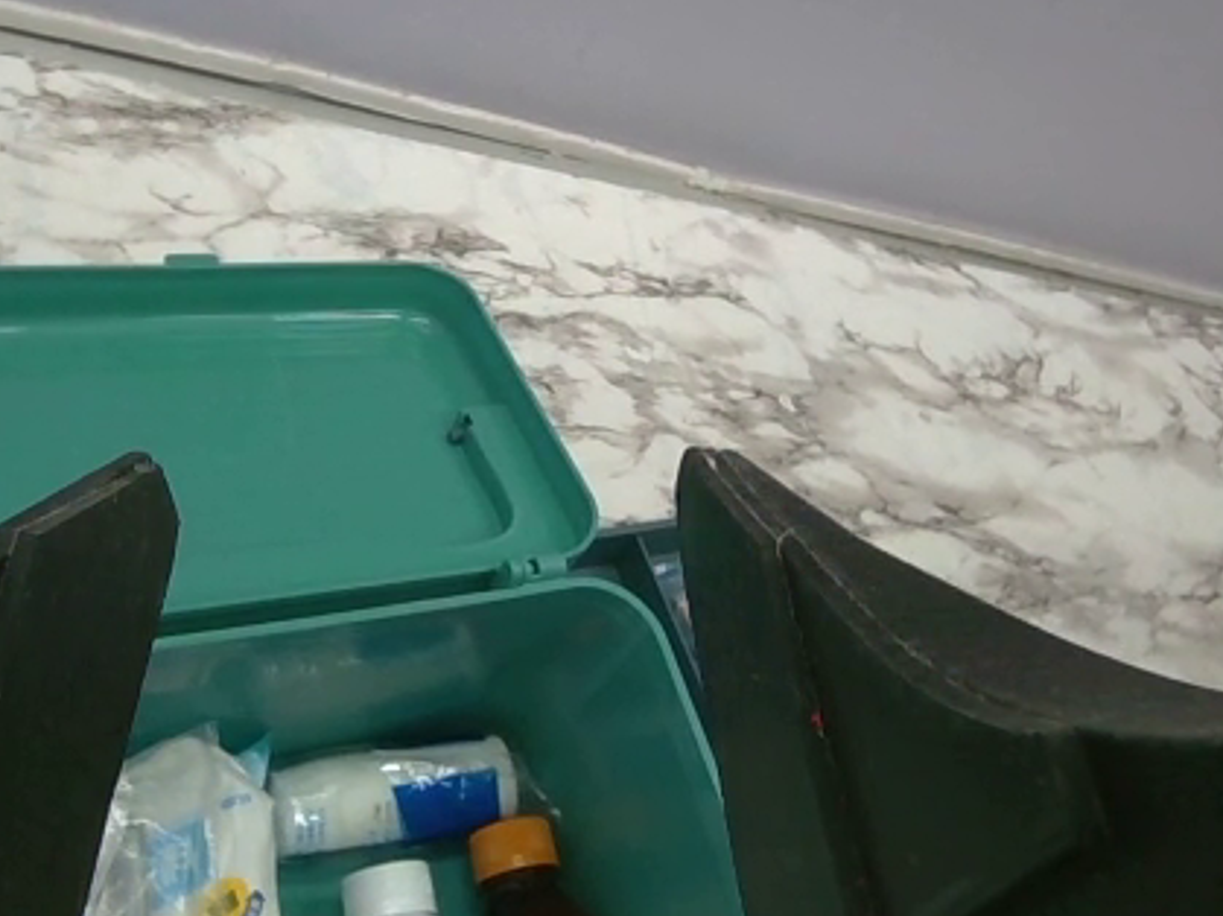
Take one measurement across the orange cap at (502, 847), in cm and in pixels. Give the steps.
Real span ≈ 2.8 cm
Edges: (470, 854), (553, 837)
Apparent span = √((553 - 470)² + (854 - 837)²) = 85 px
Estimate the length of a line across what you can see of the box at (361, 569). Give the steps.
Real span ≈ 17.0 cm
Edges: (271, 739), (492, 328)
Apparent span = √((492 - 271)² + (739 - 328)²) = 467 px
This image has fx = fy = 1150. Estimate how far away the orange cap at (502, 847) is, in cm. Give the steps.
Distance from the camera = focal length × real span / apparent span = 1150 × 2.8 / 85 = 37.9 cm
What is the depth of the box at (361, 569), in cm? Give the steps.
Distance from the camera = focal length × real span / apparent span = 1150 × 17.0 / 467 = 41.9 cm
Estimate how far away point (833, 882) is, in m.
0.089
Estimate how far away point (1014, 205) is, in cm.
76.1
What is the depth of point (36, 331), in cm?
39.8
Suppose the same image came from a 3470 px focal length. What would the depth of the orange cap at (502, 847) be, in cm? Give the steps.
Distance from the camera = focal length × real span / apparent span = 3470 × 2.8 / 85 = 114.3 cm
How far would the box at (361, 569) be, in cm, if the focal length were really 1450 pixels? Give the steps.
Distance from the camera = focal length × real span / apparent span = 1450 × 17.0 / 467 = 52.8 cm
